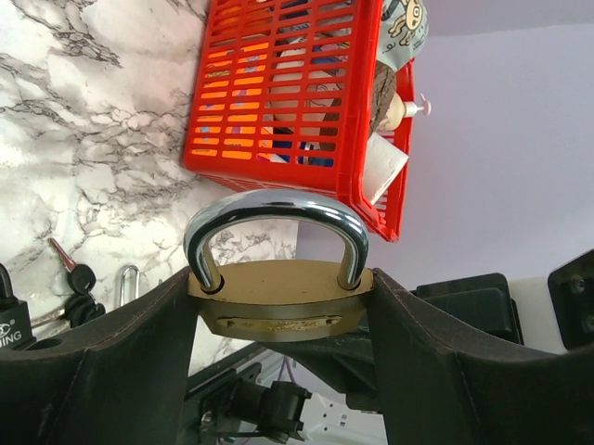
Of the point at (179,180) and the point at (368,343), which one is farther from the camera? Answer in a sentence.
The point at (179,180) sits farther back.
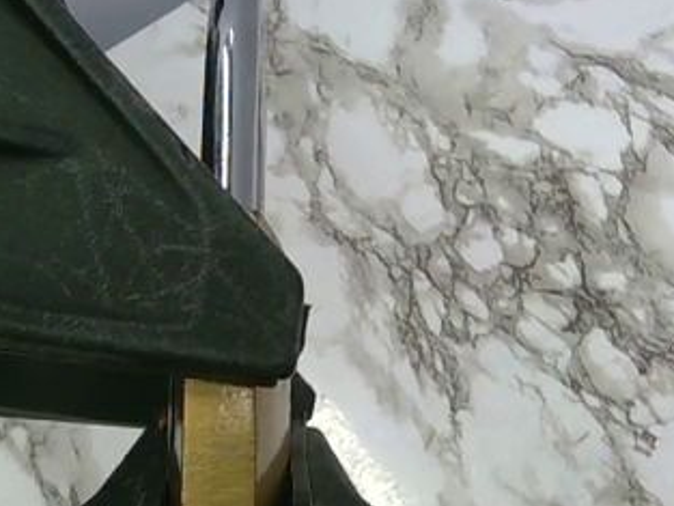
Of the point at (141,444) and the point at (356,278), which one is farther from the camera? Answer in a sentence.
The point at (356,278) sits farther back.
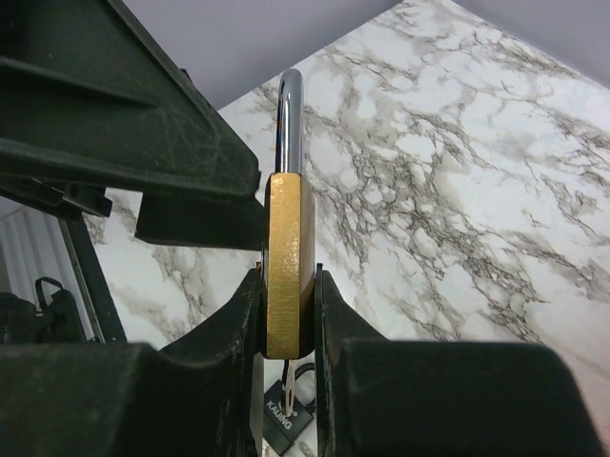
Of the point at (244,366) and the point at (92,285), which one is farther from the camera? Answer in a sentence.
The point at (92,285) sits farther back.
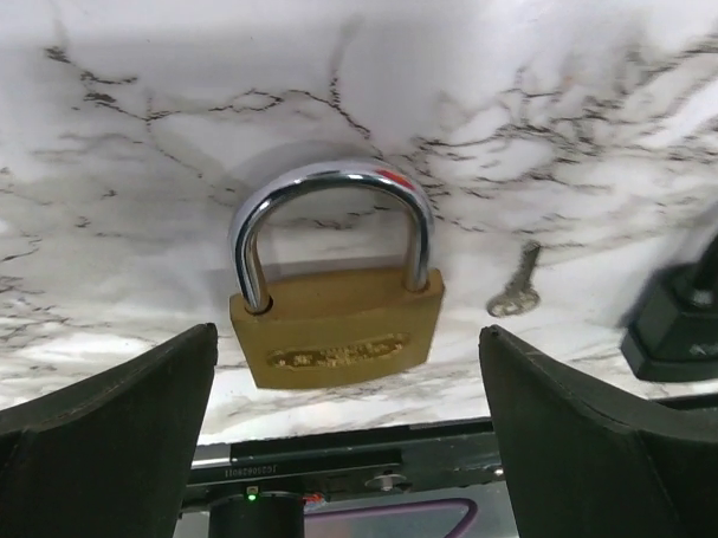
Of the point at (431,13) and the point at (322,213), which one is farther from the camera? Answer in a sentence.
The point at (322,213) sits farther back.
